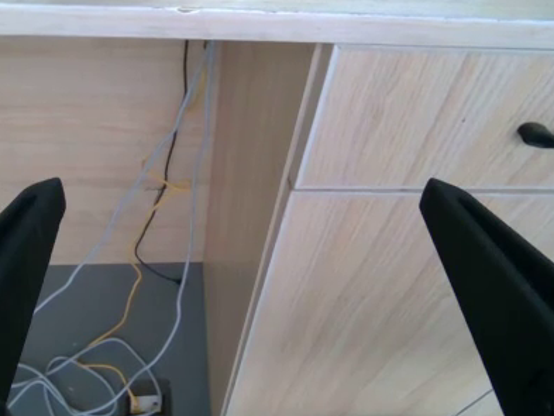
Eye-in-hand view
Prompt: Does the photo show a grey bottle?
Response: No.

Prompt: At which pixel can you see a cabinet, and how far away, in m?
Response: (44, 133), 0.906 m

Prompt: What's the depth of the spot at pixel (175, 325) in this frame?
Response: 1.180 m.

